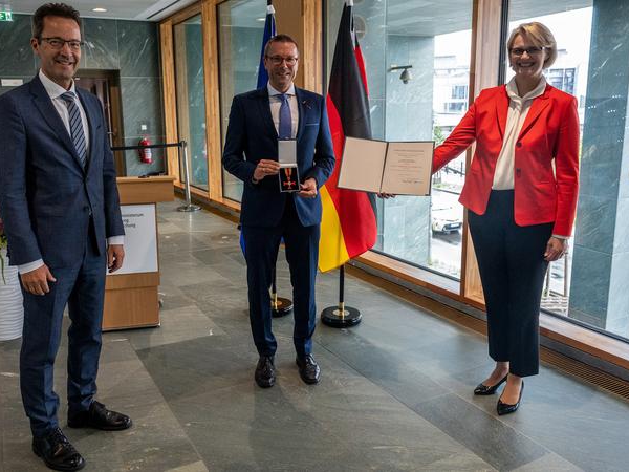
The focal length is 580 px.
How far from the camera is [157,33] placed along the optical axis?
33.2 ft

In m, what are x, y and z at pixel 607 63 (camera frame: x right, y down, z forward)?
(1.64, -0.97, 3.32)

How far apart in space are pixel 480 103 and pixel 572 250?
144 cm

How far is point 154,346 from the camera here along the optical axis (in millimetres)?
3468

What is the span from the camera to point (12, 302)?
11.6 feet

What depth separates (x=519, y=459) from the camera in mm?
2351

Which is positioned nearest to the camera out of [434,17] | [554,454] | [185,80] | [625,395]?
[554,454]

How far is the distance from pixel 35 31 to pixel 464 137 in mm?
1922

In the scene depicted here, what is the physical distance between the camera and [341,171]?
3.02 metres

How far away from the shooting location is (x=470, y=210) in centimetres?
274

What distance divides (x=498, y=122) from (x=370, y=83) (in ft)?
9.03

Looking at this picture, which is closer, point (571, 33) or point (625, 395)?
point (625, 395)

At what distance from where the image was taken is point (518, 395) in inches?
108

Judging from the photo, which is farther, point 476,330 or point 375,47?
point 375,47

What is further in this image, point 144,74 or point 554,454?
point 144,74

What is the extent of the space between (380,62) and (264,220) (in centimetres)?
296

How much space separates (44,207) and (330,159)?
4.59 ft

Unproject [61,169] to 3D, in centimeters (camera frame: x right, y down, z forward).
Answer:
(-91, -24, 202)

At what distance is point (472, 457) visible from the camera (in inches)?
92.8

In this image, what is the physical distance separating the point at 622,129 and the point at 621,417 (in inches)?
62.3

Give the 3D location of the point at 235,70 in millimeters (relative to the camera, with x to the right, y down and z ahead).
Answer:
(-1069, -2227, 7712)

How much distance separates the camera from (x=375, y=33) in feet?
16.8

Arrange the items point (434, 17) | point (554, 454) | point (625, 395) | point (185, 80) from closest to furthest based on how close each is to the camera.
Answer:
1. point (554, 454)
2. point (625, 395)
3. point (434, 17)
4. point (185, 80)
